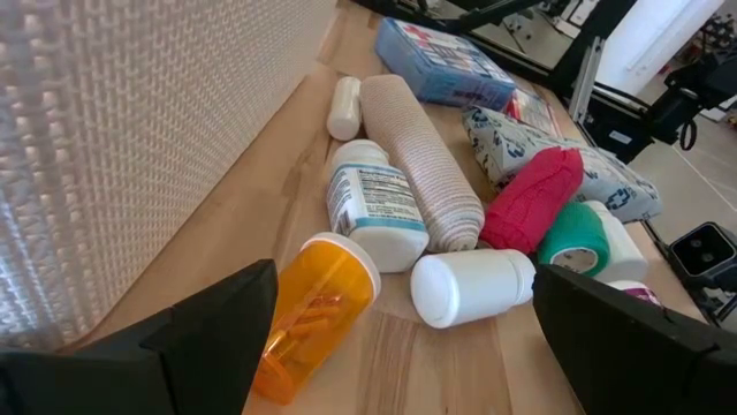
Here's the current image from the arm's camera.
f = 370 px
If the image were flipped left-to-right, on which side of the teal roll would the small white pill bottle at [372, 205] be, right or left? right
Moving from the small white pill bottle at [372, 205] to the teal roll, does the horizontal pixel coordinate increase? yes
